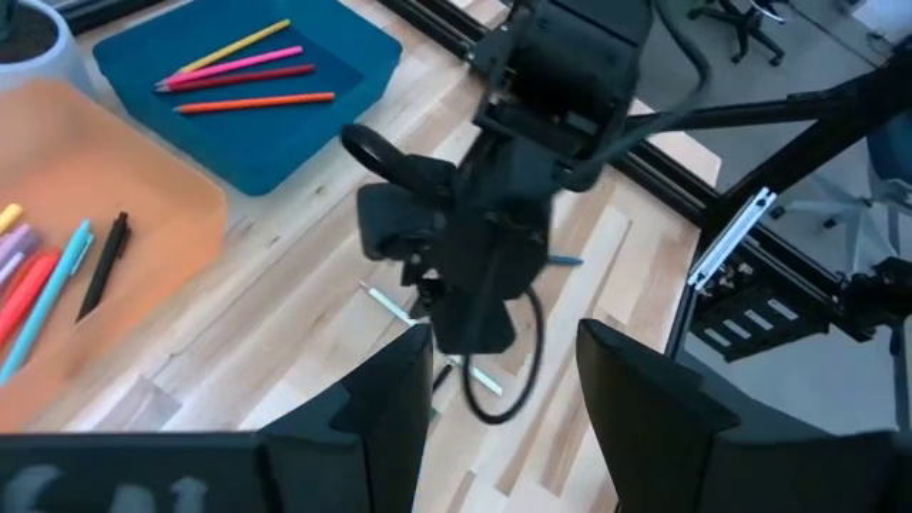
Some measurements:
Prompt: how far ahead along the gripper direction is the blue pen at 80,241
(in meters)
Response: 0.264 m

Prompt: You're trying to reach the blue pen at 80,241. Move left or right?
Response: left

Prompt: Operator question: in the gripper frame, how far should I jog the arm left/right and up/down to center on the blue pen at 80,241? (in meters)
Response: left: 0.326 m, then down: 0.058 m

